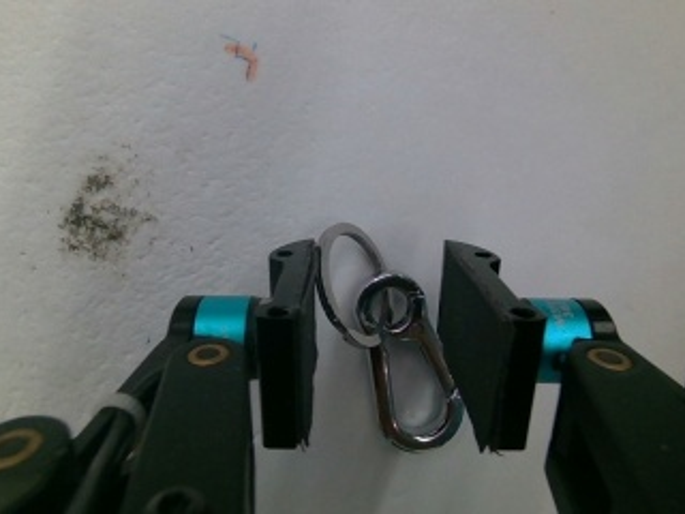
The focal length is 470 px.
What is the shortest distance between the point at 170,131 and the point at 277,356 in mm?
73

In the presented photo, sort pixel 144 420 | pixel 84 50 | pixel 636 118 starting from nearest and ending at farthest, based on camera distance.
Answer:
pixel 144 420 → pixel 84 50 → pixel 636 118

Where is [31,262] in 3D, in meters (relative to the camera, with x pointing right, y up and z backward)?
(-0.077, -0.001, -0.113)

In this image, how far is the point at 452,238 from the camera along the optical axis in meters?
0.129

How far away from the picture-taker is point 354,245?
12.6 centimetres

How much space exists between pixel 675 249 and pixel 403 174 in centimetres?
8.5

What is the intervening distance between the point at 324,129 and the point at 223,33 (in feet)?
0.117

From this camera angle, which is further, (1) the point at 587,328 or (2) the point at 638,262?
(2) the point at 638,262

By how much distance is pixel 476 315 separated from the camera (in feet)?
0.272

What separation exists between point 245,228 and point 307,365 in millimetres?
52

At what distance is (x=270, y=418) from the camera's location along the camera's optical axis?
0.075 m

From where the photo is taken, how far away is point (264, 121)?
0.395ft

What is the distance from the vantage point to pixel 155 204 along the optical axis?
0.117m

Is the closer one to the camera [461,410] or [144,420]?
[144,420]

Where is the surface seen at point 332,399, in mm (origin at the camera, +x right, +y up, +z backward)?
(-3, -38, -125)

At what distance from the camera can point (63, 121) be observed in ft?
0.375

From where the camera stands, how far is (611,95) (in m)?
0.134

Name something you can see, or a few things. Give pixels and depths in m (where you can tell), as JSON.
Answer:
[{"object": "key ring", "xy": [347, 281]}, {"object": "metal carabiner clip", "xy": [409, 380], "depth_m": 0.128}]
